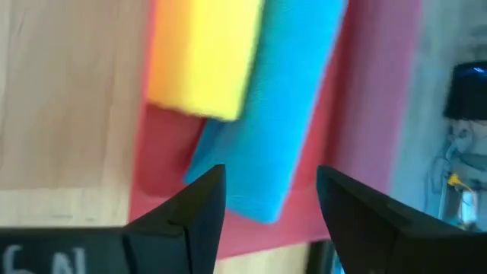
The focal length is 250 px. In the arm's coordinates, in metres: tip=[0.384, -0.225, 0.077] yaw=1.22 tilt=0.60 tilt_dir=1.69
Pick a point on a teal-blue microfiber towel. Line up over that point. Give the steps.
Teal-blue microfiber towel: pixel (254, 144)
Going straight down, the gripper lands at: (204, 152)
Gap right in the picture: about 0.025 m
Gap up in the picture: about 0.007 m
Picture right, in the arm's axes = (cos(yaw), sin(yaw)) = (cos(1.22), sin(1.22)) = (0.344, 0.939)
Picture up, in the arm's axes = (-sin(yaw), cos(yaw)) = (-0.939, 0.344)
Move = gap right * picture right + gap up * picture up = 0.025 * (0.344, 0.939) + 0.007 * (-0.939, 0.344) = (0.002, 0.026) m
New position = tip + move = (0.384, -0.225) + (0.002, 0.026) = (0.386, -0.199) m
Length of the move = sqrt(0.002^2 + 0.026^2) = 0.026 m
Lined up before moving (within 0.02 m)? 0.026 >= 0.02, so no
